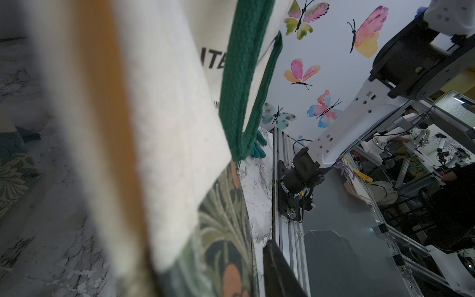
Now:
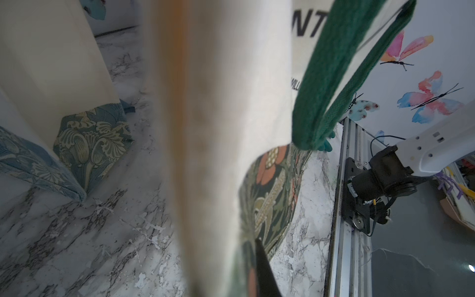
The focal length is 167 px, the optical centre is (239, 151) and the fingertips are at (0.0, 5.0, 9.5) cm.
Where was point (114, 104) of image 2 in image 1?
[7, 133]
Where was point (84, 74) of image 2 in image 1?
out of view
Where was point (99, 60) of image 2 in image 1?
out of view
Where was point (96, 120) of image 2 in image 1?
out of view
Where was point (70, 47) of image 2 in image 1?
out of view
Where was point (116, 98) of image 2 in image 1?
[10, 126]
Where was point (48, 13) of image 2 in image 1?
out of view
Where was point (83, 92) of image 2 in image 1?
out of view
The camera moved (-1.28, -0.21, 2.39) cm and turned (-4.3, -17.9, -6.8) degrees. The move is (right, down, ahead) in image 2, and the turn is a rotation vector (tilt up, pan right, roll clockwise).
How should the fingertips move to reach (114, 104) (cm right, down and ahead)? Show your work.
In image 1: (7, 133)
Lens distortion: small
With the camera's turn undone = (7, 133) rotated by (4.3, 17.9, 6.8) degrees = (117, 109)
Shift in y = 109 - 104 = 5 px, too small to triangulate
Depth by eye ~ 23.9 cm
Right of the camera ~ -18.0 cm
Down from the camera ~ -6.3 cm
Offset = (right, down, depth) - fingertips = (-18.0, -6.3, 23.9) - (0.0, 5.0, 9.5) = (-18.0, -11.3, 14.4) cm
Between the fingers? no
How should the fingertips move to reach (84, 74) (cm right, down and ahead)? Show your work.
In image 1: out of view, so can't triangulate
Depth by eye ~ 18.5 cm
Right of the camera ~ -17.2 cm
Down from the camera ~ -8.1 cm
Offset = (right, down, depth) - fingertips = (-17.2, -8.1, 18.5) - (0.0, 5.0, 9.5) = (-17.2, -13.1, 9.0) cm
Between the fingers? no
